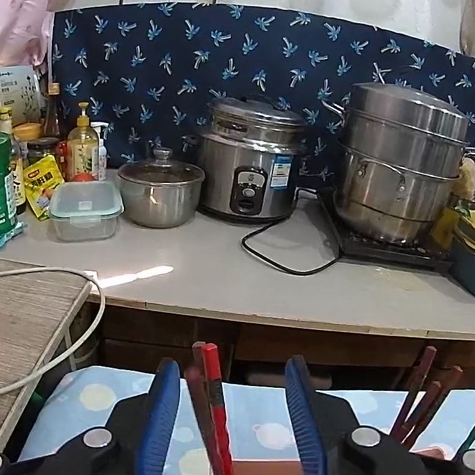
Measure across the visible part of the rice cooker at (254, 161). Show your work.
Physical size ≈ 22.2 cm
Opposite edges: (198, 156), (297, 165)
Size in pixels = √((297 − 198)² + (165 − 156)²) = 99 px
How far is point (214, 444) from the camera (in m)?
0.214
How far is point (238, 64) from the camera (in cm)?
91.7
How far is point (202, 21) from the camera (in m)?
0.856
